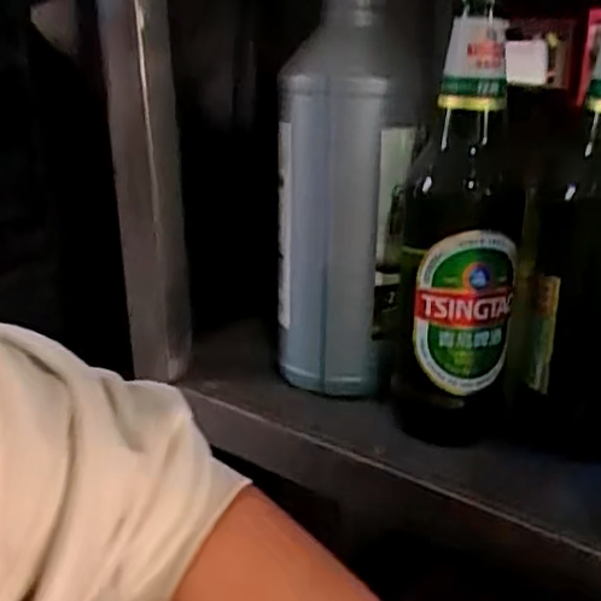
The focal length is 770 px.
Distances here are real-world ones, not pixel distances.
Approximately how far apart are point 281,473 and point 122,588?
16.4cm

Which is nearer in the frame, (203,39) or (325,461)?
(325,461)

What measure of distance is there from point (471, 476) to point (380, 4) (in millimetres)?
274

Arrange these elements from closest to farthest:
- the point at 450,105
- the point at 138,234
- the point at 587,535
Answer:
the point at 587,535 < the point at 450,105 < the point at 138,234

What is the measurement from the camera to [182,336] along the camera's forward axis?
0.58 meters

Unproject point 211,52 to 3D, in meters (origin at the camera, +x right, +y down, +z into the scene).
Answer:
(-0.083, -0.232, 0.727)

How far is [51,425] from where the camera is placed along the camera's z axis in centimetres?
30.5

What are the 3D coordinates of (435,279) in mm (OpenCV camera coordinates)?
(75, -12, 427)

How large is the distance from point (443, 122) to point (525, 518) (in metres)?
0.21

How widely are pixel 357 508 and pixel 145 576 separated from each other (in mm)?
158

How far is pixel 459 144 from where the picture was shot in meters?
0.42

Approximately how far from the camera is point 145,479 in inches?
13.36

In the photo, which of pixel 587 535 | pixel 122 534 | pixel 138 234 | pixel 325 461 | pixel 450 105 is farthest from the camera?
pixel 138 234

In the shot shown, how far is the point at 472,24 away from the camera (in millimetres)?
412

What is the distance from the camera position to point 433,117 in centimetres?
43.8

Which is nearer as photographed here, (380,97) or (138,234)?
(380,97)

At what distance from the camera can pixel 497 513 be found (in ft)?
1.31

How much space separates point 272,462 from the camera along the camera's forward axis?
1.629 feet

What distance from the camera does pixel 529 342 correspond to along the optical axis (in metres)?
0.45

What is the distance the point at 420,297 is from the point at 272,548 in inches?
6.54

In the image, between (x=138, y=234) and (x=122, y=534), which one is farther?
(x=138, y=234)

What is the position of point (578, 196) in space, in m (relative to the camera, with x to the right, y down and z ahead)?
(0.150, -0.056, 0.411)

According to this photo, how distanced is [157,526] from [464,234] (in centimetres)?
21.5
